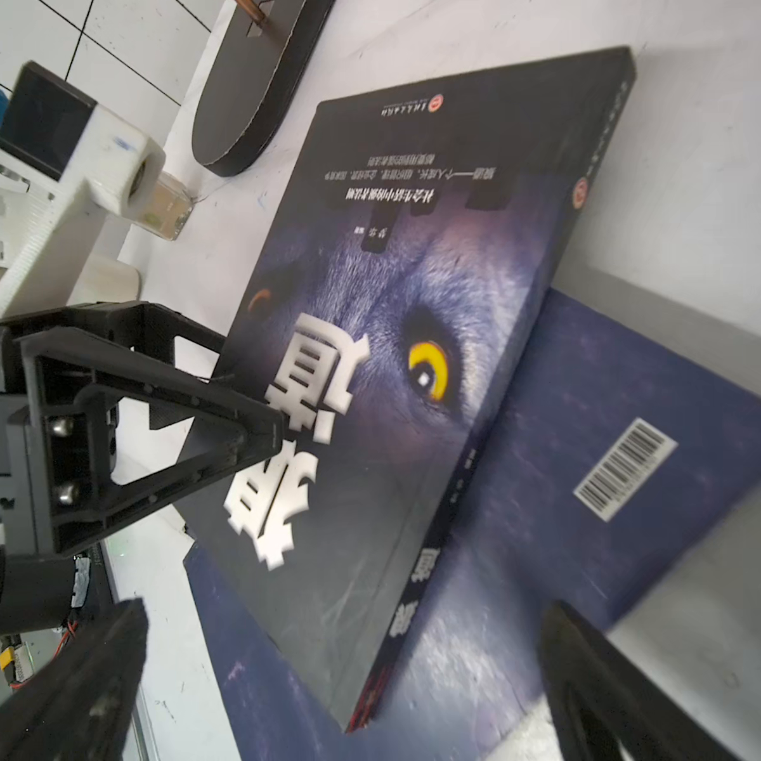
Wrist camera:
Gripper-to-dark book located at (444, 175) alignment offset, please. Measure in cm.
right 3.6 / up 8.1
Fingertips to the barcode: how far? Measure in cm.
8.6
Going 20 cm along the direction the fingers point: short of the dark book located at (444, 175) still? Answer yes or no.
no
